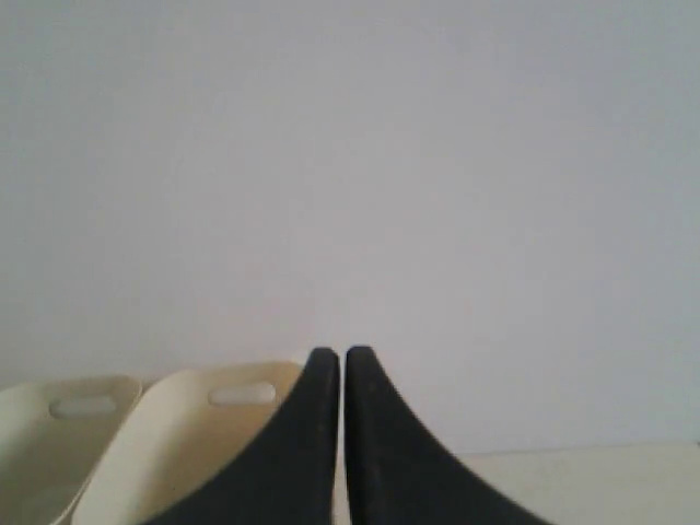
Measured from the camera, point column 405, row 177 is 513 mm away.
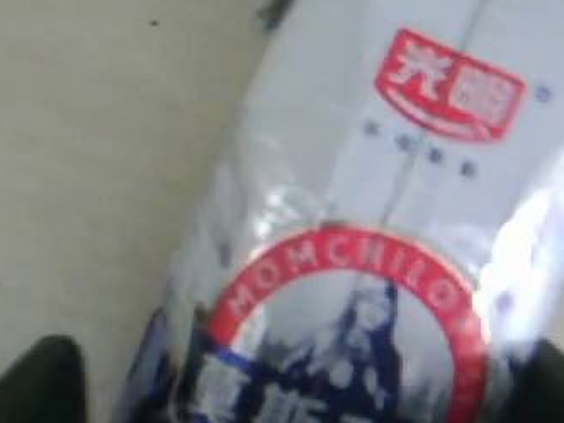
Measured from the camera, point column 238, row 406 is 97 mm away.
